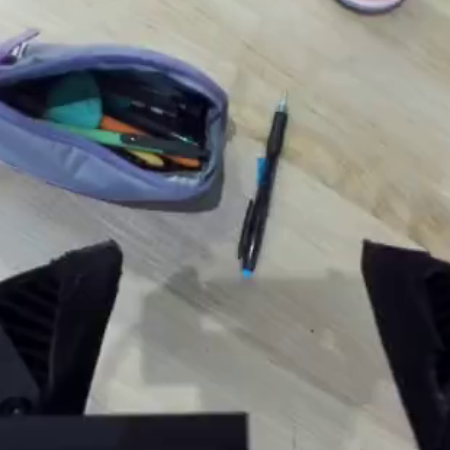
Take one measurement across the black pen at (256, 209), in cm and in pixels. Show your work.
Physical size ~ 14.8 cm
Edges: (242, 274), (284, 93)
Size in the image = sqrt((284 - 242)**2 + (274 - 93)**2) = 186 px
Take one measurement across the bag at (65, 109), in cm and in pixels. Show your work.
Physical size ~ 9.0 cm
Edges: (53, 184), (76, 46)
Size in the image = sqrt((76 - 53)**2 + (184 - 46)**2) = 140 px
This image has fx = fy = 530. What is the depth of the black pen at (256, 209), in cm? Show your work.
Depth = focal length * physical size / size in the image = 530 * 14.8 / 186 = 42.2 cm
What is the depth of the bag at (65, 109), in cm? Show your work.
Depth = focal length * physical size / size in the image = 530 * 9.0 / 140 = 34.1 cm
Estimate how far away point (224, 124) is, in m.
0.363
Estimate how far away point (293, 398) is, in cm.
40.0
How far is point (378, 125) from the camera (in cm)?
43.2
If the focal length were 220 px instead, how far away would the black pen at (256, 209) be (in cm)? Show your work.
Depth = focal length * physical size / size in the image = 220 * 14.8 / 186 = 17.5 cm
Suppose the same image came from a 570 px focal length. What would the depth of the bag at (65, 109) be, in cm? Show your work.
Depth = focal length * physical size / size in the image = 570 * 9.0 / 140 = 36.6 cm
